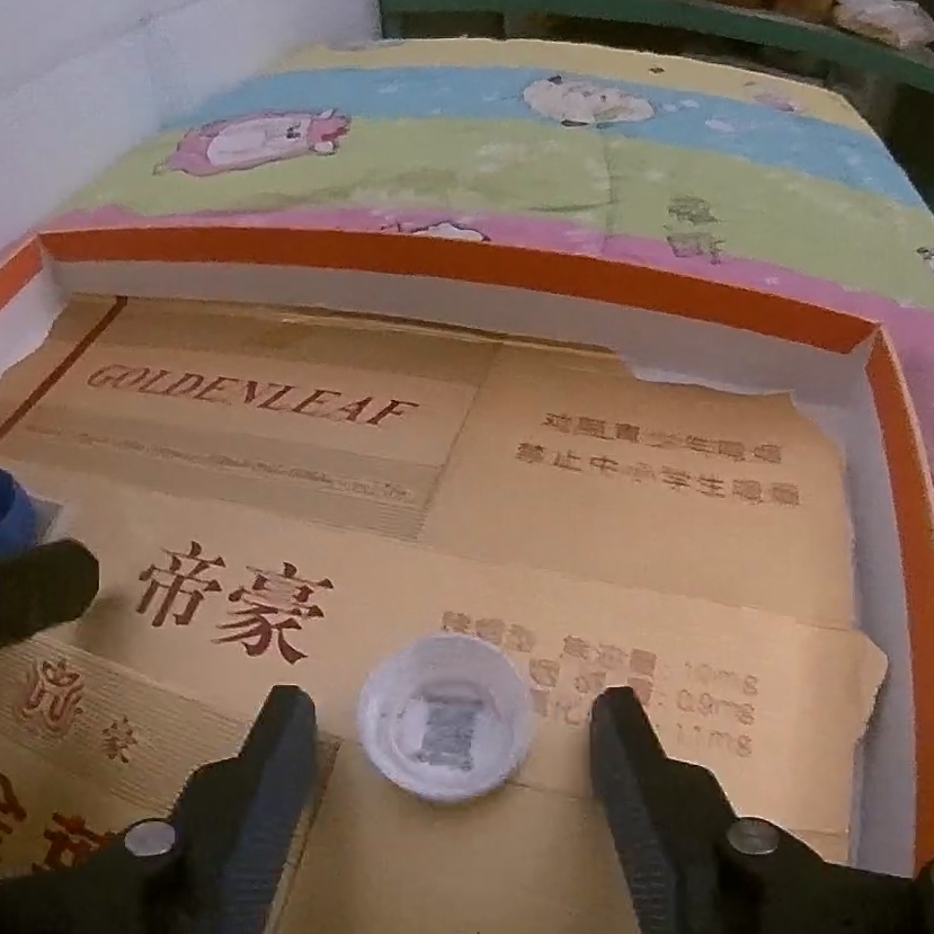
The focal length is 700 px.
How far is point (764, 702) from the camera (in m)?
0.131
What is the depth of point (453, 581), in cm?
15.0
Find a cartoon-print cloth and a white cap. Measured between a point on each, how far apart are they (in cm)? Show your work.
Cartoon-print cloth: pixel (730, 175), depth ~ 30.0 cm
White cap: pixel (443, 714), depth ~ 12.4 cm
Gap across the image ~ 25.3 cm
Depth gap = 30.0 - 12.4 = 17.6 cm
Total distance = sqrt(gap across the image**2 + depth gap**2) = sqrt(25.3**2 + 17.6**2) = 30.8 cm
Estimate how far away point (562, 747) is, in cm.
12.8
